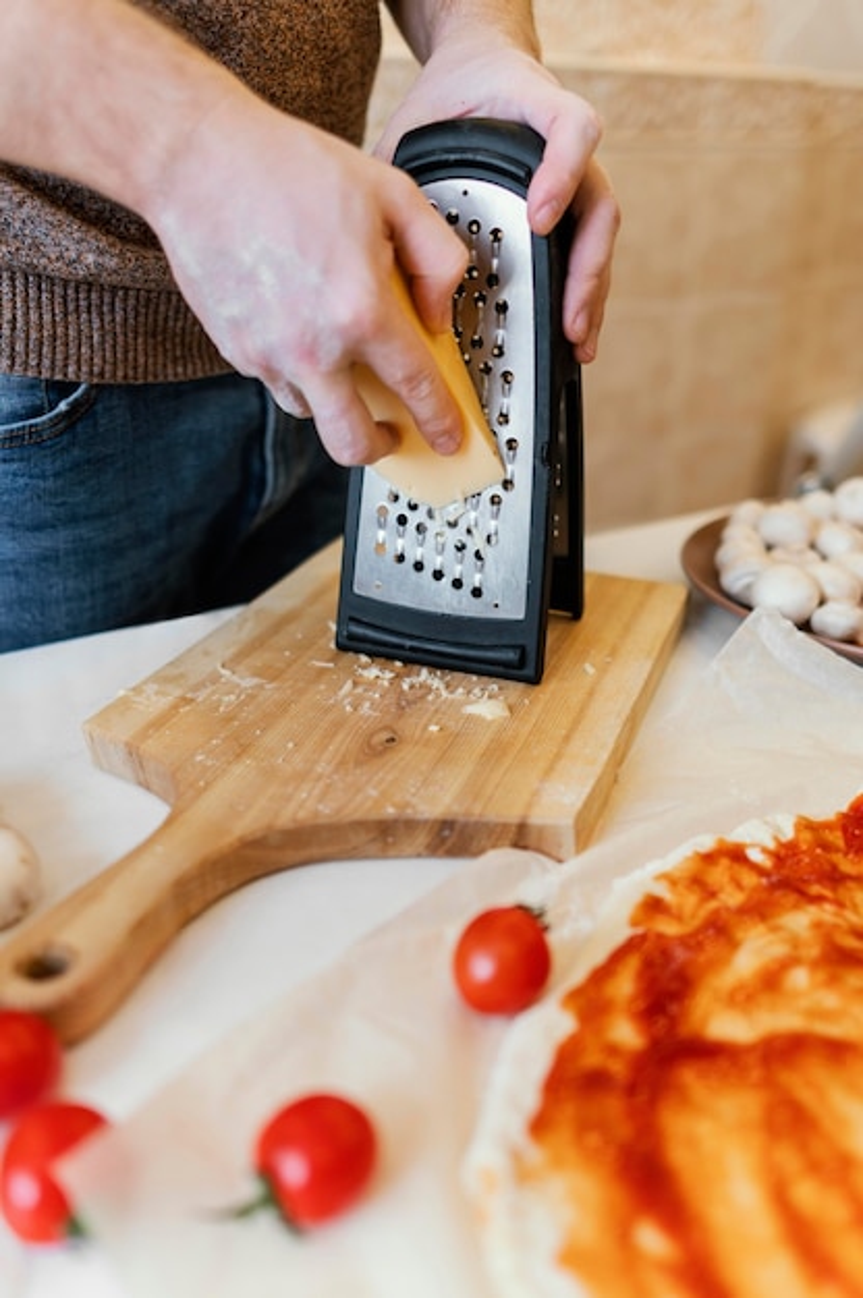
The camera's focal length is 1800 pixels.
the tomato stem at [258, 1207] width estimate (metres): 0.011
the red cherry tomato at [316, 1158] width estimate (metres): 0.031
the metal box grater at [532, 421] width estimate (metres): 0.089
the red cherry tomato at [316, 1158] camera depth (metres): 0.480
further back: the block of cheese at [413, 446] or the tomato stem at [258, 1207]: block of cheese
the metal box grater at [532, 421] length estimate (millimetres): 214
